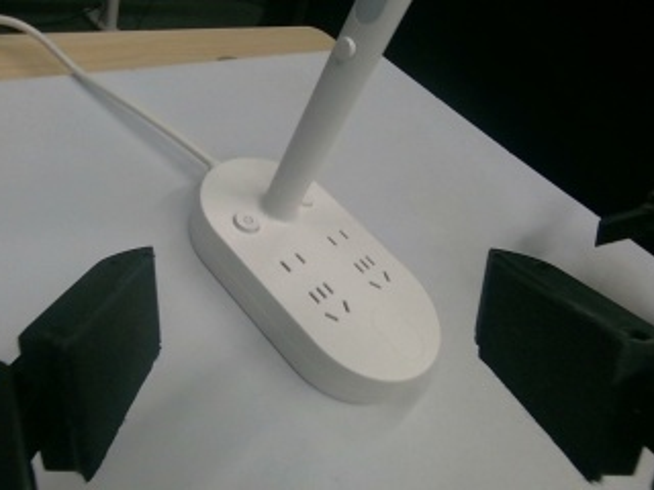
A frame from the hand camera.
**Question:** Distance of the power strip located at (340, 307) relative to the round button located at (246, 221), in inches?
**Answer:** Roughly 2.9 in

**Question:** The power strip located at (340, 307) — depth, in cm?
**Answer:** Roughly 24.6 cm

